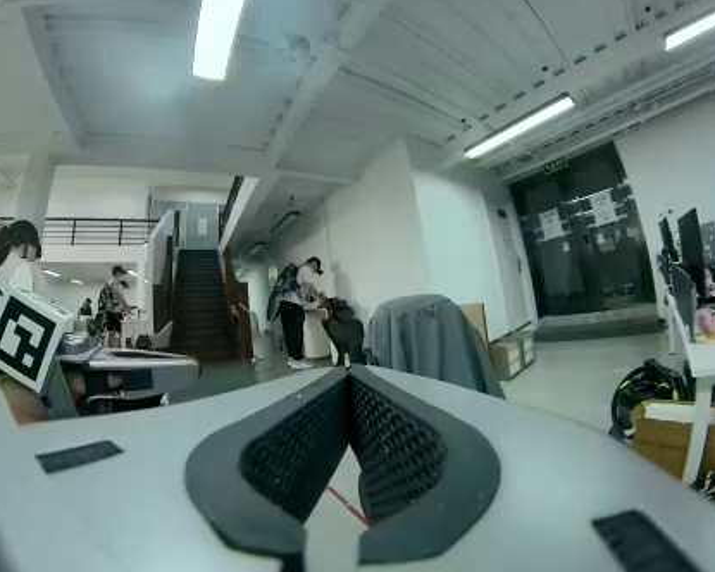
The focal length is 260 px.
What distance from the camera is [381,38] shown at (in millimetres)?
1373

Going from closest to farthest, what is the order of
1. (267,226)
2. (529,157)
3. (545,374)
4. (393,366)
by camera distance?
(393,366), (545,374), (529,157), (267,226)

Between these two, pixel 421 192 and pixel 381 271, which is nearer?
pixel 421 192

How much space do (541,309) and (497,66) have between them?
3836 mm

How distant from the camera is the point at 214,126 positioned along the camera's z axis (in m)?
2.09

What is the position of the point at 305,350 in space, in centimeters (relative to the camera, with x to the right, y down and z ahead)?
(-77.0, 98.5, 390.1)

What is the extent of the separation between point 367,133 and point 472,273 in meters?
2.06

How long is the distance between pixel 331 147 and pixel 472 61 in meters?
1.80

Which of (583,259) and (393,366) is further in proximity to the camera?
(583,259)

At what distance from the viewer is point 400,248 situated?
2908 millimetres

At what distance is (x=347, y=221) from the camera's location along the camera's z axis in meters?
3.77

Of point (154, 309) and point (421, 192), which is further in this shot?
point (154, 309)

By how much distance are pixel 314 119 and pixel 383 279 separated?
2.00 metres

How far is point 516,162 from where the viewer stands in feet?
11.54

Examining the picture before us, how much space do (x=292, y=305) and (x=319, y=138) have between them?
2169 mm

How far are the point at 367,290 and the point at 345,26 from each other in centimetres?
288.0

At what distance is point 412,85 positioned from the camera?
6.190ft

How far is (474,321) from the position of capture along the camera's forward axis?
263.4 cm

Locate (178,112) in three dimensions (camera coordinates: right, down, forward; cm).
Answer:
(-167.4, -154.6, 176.7)

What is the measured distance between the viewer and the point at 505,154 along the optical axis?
10.281ft

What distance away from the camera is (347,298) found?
392.6 cm

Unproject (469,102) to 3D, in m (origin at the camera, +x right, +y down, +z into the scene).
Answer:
(1.194, -1.858, 2.166)

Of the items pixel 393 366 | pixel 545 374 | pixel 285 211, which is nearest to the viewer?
pixel 393 366
